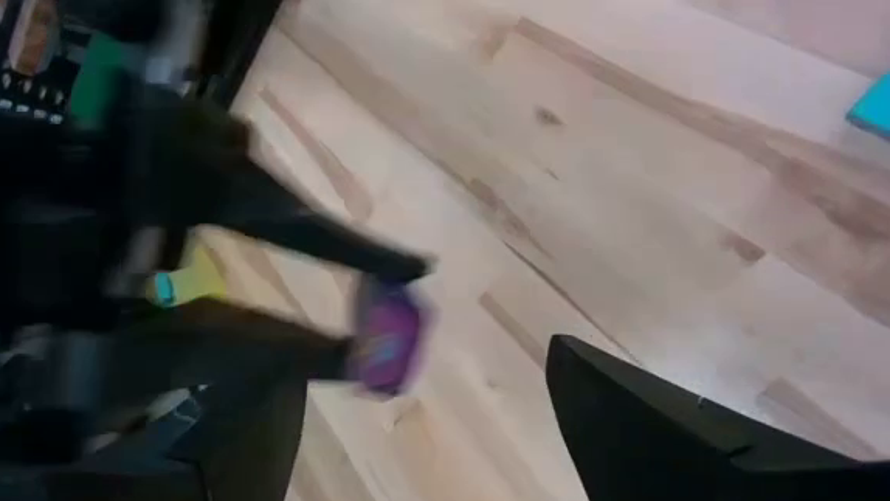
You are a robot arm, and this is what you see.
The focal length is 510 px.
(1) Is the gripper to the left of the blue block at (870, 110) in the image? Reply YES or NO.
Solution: YES
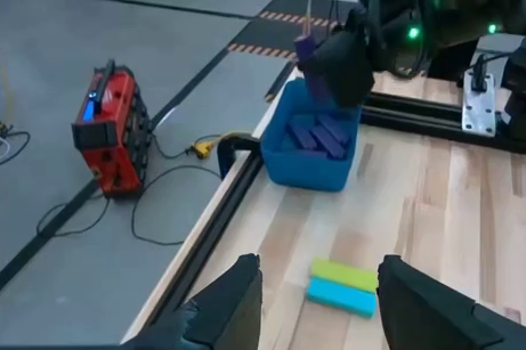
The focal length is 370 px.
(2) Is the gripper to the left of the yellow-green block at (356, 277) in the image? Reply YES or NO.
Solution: YES
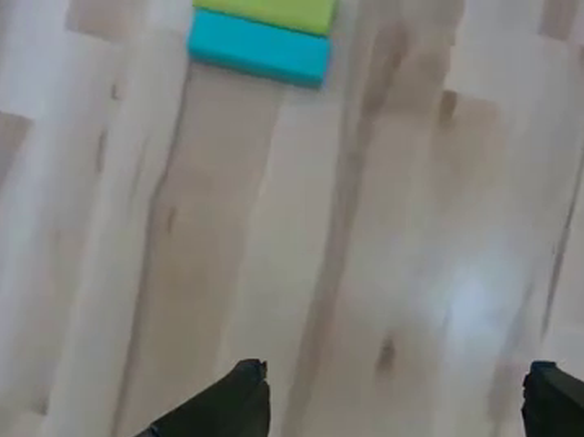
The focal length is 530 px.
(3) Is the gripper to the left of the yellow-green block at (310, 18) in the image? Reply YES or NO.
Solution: NO
